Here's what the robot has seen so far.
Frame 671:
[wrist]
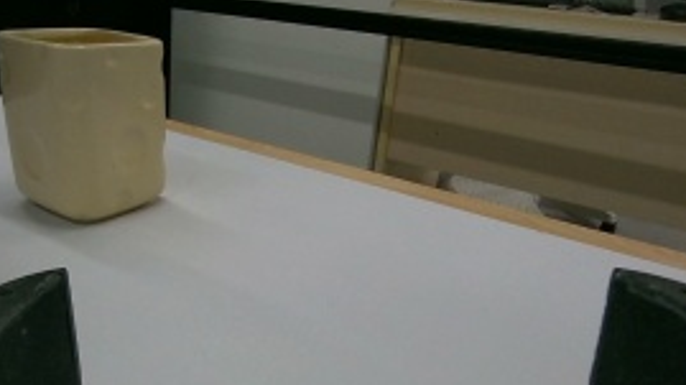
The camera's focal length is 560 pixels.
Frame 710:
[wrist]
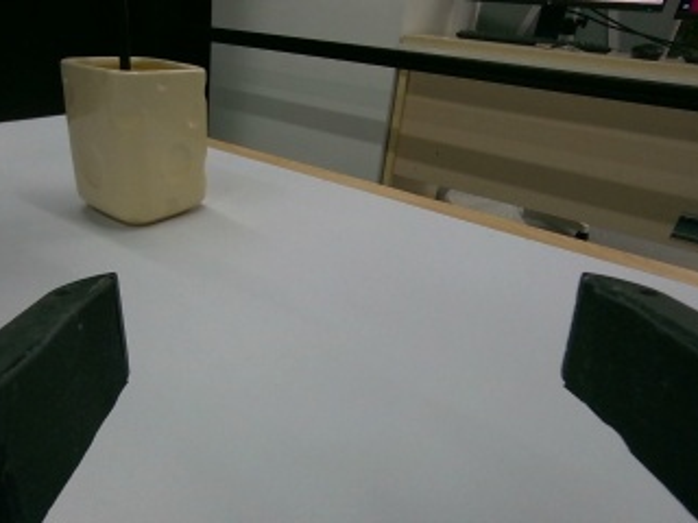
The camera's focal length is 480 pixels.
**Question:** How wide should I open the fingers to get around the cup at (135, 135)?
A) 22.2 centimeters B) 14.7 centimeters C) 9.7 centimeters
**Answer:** C)

